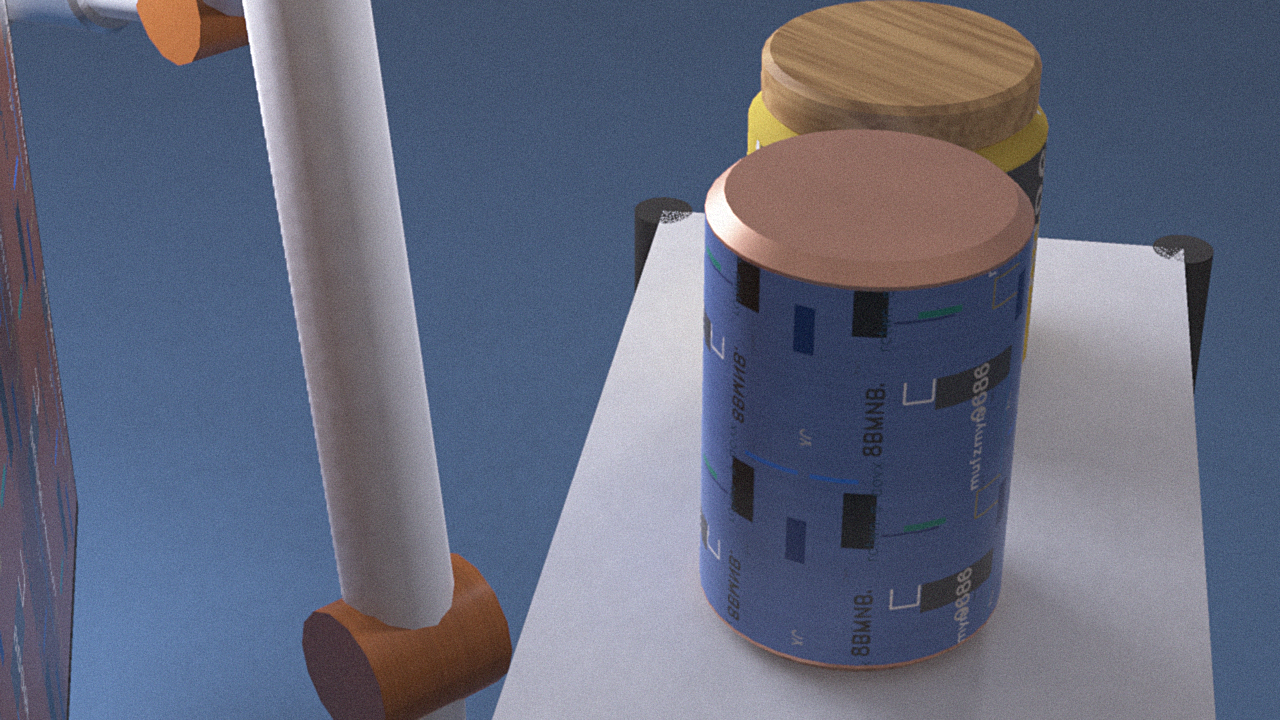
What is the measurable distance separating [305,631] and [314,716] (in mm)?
231

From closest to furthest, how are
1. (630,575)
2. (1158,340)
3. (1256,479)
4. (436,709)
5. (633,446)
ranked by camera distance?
(630,575) → (633,446) → (1158,340) → (436,709) → (1256,479)

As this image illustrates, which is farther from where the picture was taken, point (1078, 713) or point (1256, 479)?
point (1256, 479)

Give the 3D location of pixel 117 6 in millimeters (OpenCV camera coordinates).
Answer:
(-247, -167, 1136)

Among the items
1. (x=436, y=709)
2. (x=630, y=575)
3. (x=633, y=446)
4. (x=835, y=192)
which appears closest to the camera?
(x=835, y=192)

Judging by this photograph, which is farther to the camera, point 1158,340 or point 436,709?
point 436,709

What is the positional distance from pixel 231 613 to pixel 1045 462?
0.756 meters

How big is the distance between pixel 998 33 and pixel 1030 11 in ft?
4.688

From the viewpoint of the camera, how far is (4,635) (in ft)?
2.718

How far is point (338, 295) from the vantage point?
0.934 meters

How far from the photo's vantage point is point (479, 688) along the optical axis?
1031 mm

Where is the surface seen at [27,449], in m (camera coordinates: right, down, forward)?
(-0.244, 0.036, 0.956)

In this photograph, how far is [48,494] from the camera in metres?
1.024

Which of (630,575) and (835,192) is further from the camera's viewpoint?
(630,575)

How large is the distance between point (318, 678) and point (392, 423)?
5.30 inches

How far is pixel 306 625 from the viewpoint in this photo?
1018 millimetres

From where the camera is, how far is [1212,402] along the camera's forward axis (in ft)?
4.937

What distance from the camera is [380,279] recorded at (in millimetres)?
937

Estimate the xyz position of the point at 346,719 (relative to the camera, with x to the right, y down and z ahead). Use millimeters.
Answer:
(-124, 152, 1018)

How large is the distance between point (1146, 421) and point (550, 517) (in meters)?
0.760

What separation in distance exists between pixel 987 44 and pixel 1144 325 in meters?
0.110

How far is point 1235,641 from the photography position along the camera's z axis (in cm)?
129.4

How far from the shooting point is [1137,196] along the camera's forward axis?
175.1cm
